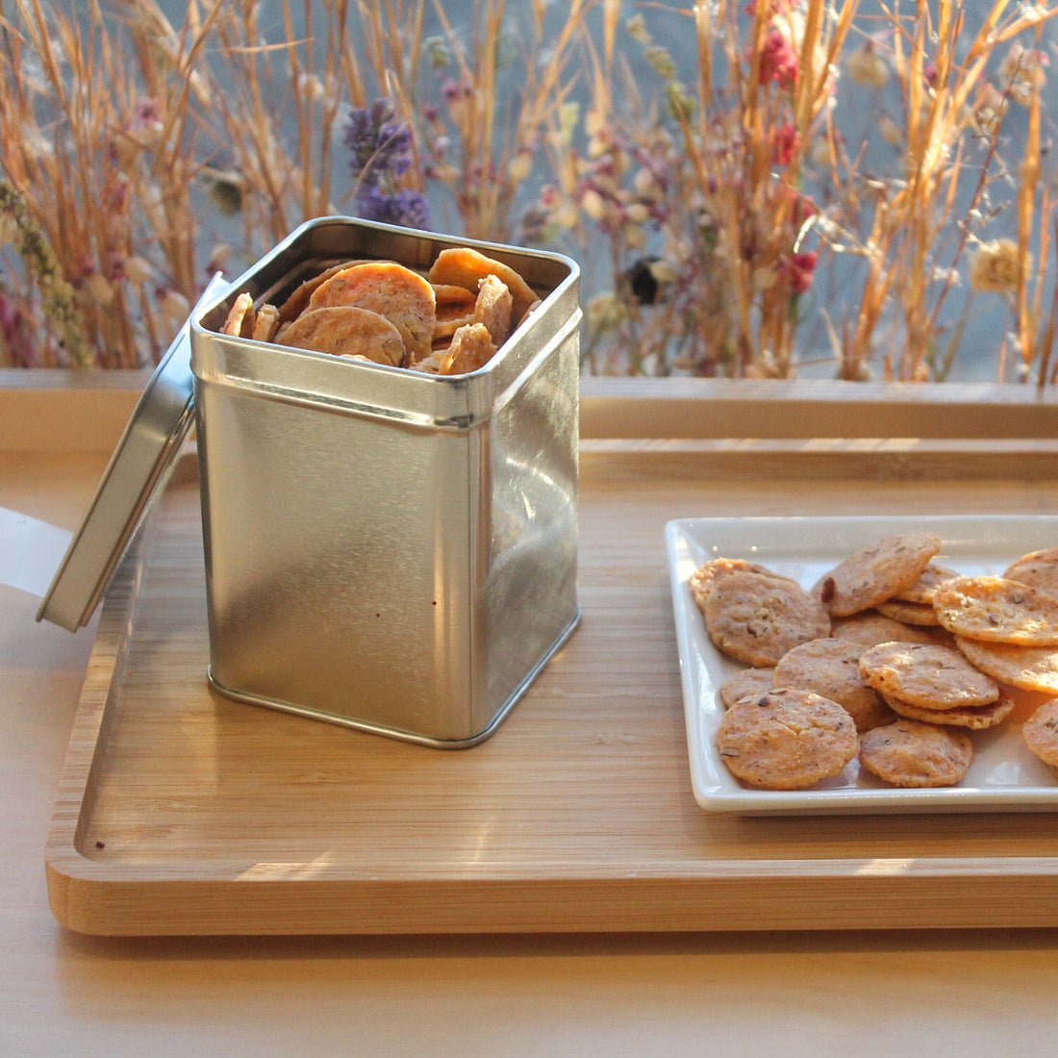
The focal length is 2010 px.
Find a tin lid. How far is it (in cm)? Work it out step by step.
Pixel: (129, 483)
Edge pixels: (60, 625), (221, 276)
Span in the image = √((221 - 60)² + (625 - 276)²) = 384 px
True span ≈ 12.8 cm
Distance = focal length · true span / span in the image = 2010 · 12.8 / 384 = 67.0 cm
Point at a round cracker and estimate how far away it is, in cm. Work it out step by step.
Pixel: (786, 740)
Edge pixels: (717, 743), (855, 737)
Span in the image = √((855 - 717)² + (743 - 737)²) = 138 px
True span ≈ 4.2 cm
Distance = focal length · true span / span in the image = 2010 · 4.2 / 138 = 61.2 cm
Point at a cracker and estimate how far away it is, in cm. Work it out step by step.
Pixel: (955, 715)
Edge pixels: (889, 707), (1008, 716)
Span in the image = √((1008 - 889)² + (716 - 707)²) = 119 px
True span ≈ 3.7 cm
Distance = focal length · true span / span in the image = 2010 · 3.7 / 119 = 62.5 cm
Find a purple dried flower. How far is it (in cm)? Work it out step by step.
Pixel: (377, 144)
Edge pixels: (372, 104), (382, 182)
Span in the image = √((382 - 372)² + (182 - 104)²) = 79 px
True span ≈ 3.3 cm
Distance = focal length · true span / span in the image = 2010 · 3.3 / 79 = 84.0 cm
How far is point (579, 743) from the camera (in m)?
0.659
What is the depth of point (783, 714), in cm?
62.1
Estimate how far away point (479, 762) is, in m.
0.648
